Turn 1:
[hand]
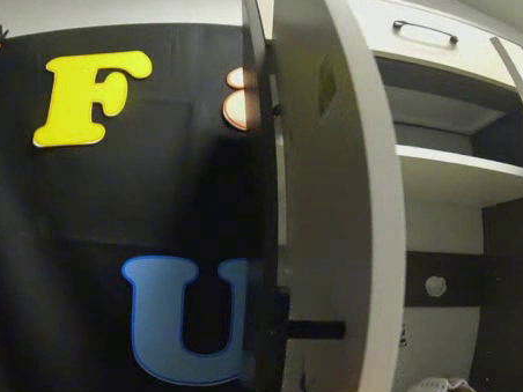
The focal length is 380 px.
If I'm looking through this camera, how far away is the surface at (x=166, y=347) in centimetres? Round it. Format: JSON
{"result_cm": 71}
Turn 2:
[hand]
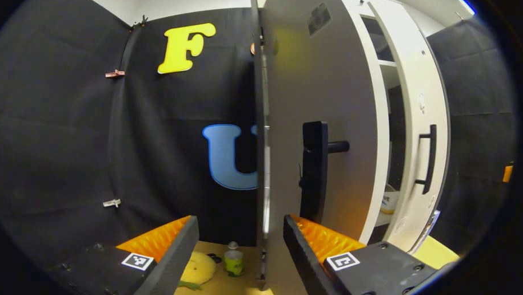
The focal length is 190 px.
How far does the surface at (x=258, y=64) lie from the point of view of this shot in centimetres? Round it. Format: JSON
{"result_cm": 35}
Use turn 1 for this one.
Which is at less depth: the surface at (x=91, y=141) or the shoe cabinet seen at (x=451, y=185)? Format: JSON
{"result": "shoe cabinet seen at (x=451, y=185)"}
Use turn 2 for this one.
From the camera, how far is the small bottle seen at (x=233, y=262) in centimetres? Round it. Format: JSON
{"result_cm": 52}
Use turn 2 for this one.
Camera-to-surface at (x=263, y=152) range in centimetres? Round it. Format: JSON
{"result_cm": 36}
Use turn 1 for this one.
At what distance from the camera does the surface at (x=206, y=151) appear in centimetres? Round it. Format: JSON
{"result_cm": 86}
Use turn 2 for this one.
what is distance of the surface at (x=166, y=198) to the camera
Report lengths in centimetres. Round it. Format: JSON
{"result_cm": 75}
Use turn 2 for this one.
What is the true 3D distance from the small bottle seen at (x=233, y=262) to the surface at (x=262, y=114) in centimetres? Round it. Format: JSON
{"result_cm": 56}
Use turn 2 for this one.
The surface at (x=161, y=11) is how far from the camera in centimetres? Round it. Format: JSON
{"result_cm": 70}
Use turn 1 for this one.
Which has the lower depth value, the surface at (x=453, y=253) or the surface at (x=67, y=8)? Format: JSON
{"result": "surface at (x=453, y=253)"}
